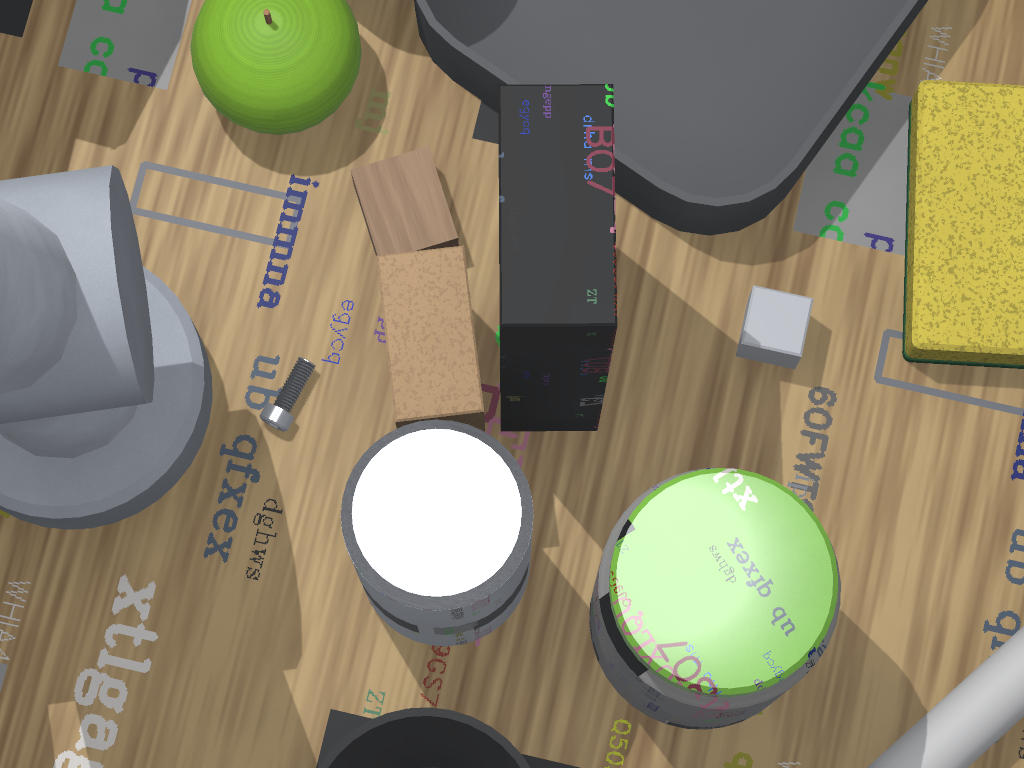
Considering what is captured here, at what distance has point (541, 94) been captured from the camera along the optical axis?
0.81 m

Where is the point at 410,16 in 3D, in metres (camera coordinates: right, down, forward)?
(-0.042, -0.150, 1.003)

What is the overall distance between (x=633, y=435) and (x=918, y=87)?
0.18 m

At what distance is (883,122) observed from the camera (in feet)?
3.26

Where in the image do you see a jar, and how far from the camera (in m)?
(713, 597), 0.833 m

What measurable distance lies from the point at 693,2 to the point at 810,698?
0.938 ft

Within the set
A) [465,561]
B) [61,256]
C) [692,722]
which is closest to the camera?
[61,256]

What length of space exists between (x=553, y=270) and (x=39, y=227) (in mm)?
165

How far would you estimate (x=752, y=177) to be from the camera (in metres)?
0.99

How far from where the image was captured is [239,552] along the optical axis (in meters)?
0.96

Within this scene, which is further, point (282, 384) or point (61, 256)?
point (282, 384)

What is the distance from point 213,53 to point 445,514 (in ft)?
0.73

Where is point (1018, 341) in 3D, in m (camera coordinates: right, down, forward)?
(0.196, -0.016, 0.948)

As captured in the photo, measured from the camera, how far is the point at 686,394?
0.97 meters

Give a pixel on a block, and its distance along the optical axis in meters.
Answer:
(404, 204), 0.965 meters

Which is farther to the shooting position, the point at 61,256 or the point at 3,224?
the point at 61,256

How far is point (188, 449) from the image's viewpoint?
3.091 ft

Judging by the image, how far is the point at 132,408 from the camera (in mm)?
925

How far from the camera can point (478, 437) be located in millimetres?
842
